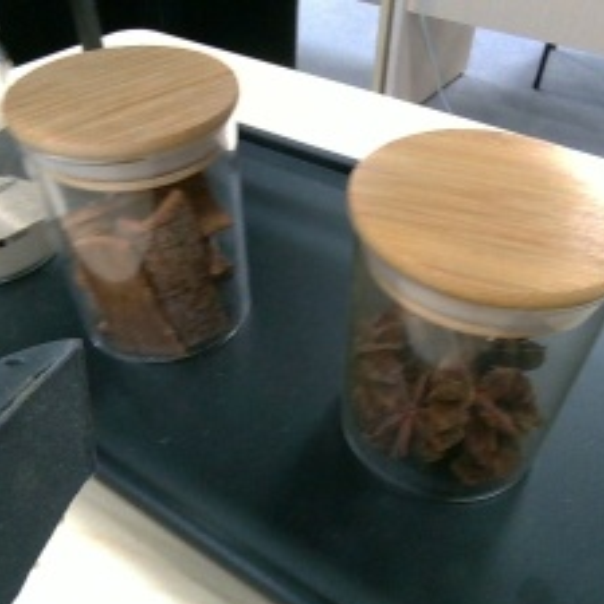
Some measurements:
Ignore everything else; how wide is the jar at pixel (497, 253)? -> 5.7 cm
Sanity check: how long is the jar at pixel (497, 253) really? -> 10.3 cm
